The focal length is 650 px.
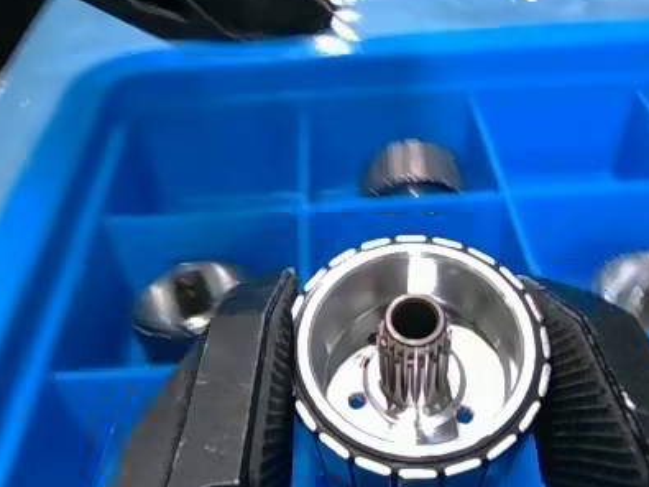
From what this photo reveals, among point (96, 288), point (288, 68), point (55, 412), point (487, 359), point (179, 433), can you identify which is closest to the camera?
point (179, 433)

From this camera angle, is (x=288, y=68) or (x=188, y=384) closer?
(x=188, y=384)

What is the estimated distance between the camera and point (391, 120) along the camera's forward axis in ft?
0.629

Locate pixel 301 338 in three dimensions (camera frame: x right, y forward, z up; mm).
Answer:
(-3, 87, -13)

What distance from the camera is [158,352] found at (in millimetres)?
153

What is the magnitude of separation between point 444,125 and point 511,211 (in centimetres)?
4.4

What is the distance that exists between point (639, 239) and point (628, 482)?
0.123 meters

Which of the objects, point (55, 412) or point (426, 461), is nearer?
point (426, 461)

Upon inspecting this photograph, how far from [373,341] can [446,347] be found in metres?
0.014

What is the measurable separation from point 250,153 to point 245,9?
0.352ft

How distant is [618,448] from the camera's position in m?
0.063

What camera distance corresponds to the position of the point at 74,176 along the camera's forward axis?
0.508 ft

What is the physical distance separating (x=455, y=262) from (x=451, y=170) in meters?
0.088

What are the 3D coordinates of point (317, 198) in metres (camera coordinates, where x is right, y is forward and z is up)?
(-0.002, 0.201, 0.014)

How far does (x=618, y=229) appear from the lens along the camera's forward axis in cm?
16.7

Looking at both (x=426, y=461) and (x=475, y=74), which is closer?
(x=426, y=461)

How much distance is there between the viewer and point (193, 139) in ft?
0.631

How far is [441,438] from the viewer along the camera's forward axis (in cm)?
8.0

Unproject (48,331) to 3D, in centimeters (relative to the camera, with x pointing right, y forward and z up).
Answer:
(-5.5, 12.8, -1.7)

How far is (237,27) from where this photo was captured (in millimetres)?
92

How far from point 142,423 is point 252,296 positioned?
2.6 cm

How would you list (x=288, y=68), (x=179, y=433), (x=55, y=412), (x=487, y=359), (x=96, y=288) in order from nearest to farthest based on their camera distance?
1. (x=179, y=433)
2. (x=487, y=359)
3. (x=55, y=412)
4. (x=96, y=288)
5. (x=288, y=68)

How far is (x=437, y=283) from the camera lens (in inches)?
3.69
